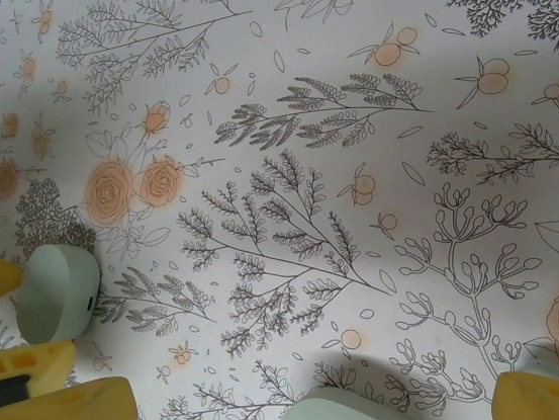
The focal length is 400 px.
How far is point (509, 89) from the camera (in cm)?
15.8
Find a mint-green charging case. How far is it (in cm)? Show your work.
Location: (58, 294)
Edge pixels: (20, 289), (95, 303)
Size in pixels = √((95 - 20)² + (303 - 289)²) = 76 px
Actual size ≈ 4.6 cm
Depth = focal length · actual size / size in pixels = 400 · 4.6 / 76 = 24.2 cm
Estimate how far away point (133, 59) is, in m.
0.241
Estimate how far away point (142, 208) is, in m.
0.230
